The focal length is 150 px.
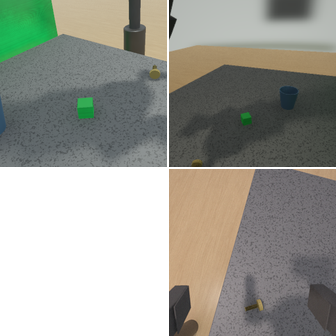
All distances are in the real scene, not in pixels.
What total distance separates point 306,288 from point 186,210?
102.0 cm

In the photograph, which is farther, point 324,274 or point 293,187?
point 293,187

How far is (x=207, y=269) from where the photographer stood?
3.331ft

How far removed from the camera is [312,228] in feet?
1.632

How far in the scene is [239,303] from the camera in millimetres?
407

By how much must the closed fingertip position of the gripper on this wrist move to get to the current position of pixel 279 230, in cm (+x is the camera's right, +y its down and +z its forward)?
(8.7, -10.3, 36.4)

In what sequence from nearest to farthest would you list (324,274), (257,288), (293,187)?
(257,288) < (324,274) < (293,187)

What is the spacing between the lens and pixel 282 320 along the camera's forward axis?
0.410 meters

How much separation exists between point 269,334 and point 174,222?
3.317 ft

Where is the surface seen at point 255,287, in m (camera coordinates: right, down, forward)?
(0.009, 0.098, 0.424)

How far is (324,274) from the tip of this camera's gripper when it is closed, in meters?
0.405

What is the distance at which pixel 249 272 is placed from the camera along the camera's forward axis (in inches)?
17.06

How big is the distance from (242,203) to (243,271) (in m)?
0.873

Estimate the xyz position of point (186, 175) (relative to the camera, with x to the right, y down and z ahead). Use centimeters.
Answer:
(-53.3, -62.0, 118.9)

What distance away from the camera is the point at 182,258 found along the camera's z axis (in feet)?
3.324

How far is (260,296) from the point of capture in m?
0.419

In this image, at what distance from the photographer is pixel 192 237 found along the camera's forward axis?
1061mm

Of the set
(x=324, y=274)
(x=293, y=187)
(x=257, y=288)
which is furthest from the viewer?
(x=293, y=187)

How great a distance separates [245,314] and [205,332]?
665 millimetres

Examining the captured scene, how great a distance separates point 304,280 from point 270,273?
101 mm

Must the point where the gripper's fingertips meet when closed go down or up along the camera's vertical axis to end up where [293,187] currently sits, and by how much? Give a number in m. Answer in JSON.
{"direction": "up", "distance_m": 0.258}

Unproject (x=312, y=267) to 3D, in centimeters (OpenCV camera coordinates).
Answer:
(17.9, 4.4, 46.3)

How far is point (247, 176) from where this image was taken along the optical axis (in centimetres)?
125.9

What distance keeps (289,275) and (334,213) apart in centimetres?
27.0

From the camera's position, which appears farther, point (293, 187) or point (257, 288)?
point (293, 187)
